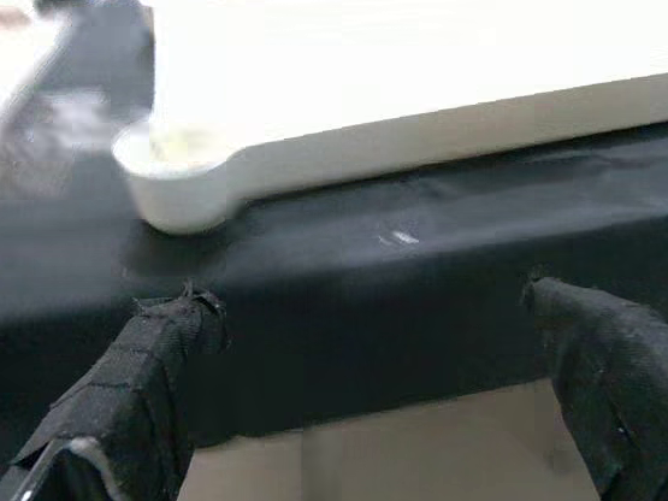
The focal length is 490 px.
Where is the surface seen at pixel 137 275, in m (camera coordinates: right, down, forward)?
(-0.083, 0.011, 0.208)

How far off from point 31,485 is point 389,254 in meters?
0.17

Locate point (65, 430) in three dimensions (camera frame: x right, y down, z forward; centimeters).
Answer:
(-3.4, 2.3, 6.1)

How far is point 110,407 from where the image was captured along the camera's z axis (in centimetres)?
6.5

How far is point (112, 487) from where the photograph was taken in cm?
6.4

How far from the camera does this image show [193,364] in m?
0.09

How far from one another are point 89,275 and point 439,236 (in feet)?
0.50

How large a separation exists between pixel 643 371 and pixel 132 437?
72 millimetres

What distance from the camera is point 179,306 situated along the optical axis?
90 millimetres

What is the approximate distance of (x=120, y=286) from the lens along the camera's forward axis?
20.5 centimetres

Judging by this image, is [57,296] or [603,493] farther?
[57,296]

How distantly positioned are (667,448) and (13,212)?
27.2 centimetres

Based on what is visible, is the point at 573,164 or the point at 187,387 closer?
the point at 187,387

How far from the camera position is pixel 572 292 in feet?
0.30

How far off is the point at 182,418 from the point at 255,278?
12.7 centimetres

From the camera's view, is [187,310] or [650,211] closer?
[187,310]

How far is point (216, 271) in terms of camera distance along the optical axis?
0.21 metres

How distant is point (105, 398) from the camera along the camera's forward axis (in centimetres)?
6.7

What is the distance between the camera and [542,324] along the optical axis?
0.10 metres

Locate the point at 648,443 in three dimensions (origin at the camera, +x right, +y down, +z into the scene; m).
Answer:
(0.043, 0.027, 0.066)

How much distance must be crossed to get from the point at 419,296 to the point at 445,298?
0.041 feet
